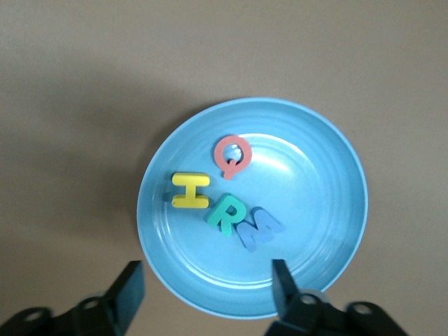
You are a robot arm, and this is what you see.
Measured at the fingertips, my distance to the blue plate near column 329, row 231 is 5.5 in.
